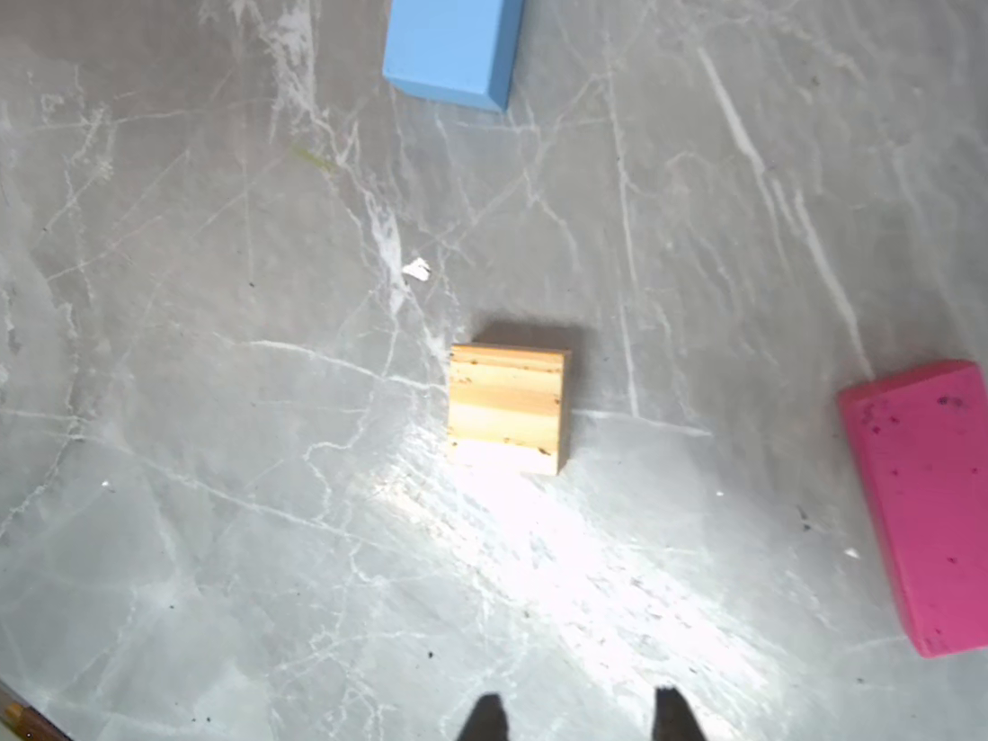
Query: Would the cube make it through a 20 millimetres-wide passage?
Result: No
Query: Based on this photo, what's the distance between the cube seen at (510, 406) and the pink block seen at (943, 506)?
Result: 104 millimetres
